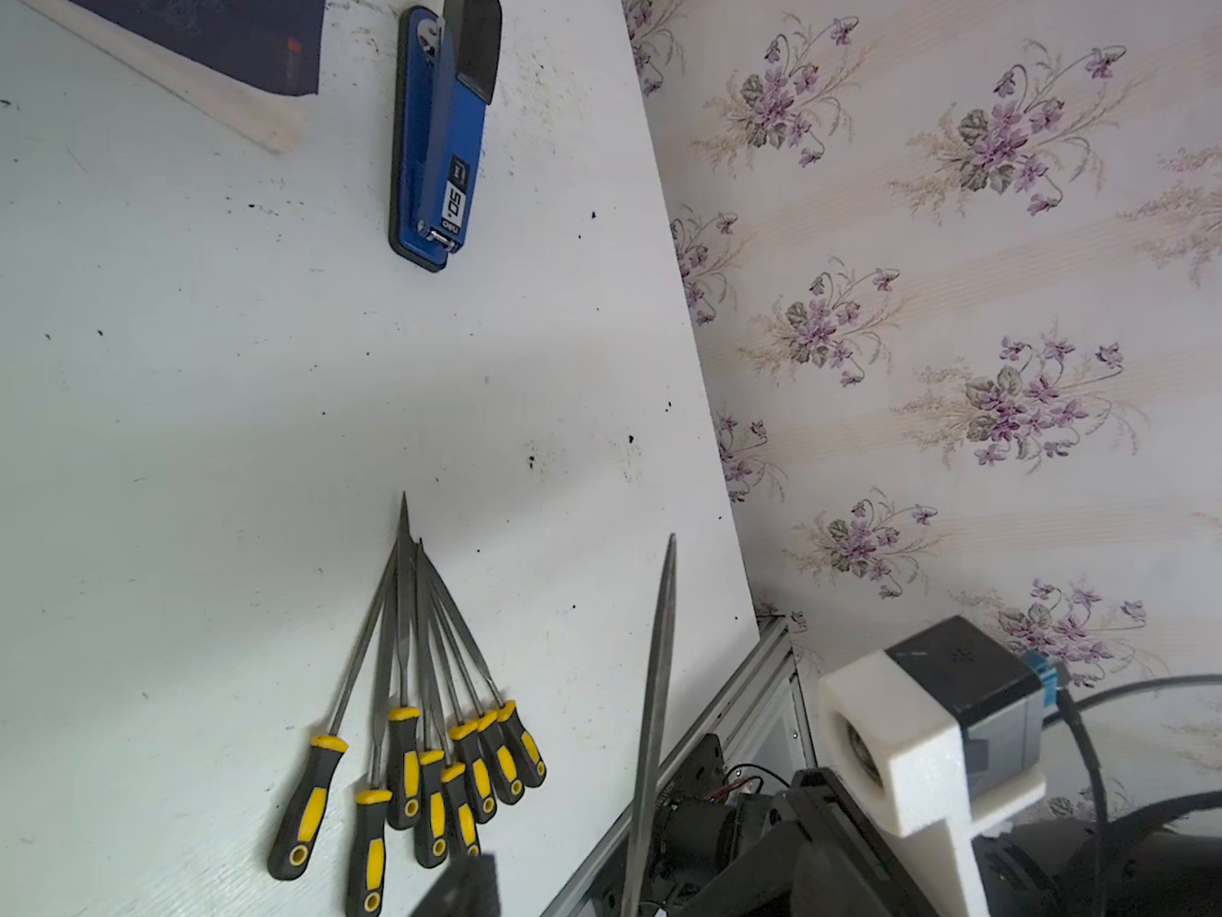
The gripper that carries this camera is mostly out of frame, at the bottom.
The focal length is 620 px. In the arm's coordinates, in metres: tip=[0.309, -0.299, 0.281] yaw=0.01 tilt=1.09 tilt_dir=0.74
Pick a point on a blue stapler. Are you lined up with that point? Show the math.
Blue stapler: at (445, 43)
Where the gripper would land if lowered straight down: (98, 728)
Error right in the image ≈ 0.109 m
Error up in the image ≈ 0.361 m
Image right, in the arm's axes = (cos(yaw), sin(yaw)) = (cos(0.01), sin(0.01)) = (1.000, 0.010)
Image up, in the arm's axes = (-sin(yaw), cos(yaw)) = (-0.010, 1.000)
Move = error right * image right + error up * image up = 0.109 * (1.000, 0.010) + 0.361 * (-0.010, 1.000) = (0.105, 0.362) m
Goal = tip + move = (0.309, -0.299) + (0.105, 0.362) = (0.414, 0.063) m
Length of the move = sqrt(0.105^2 + 0.362^2) = 0.377 m
Lined up (within 0.02 m)? 0.377 >= 0.02, so no
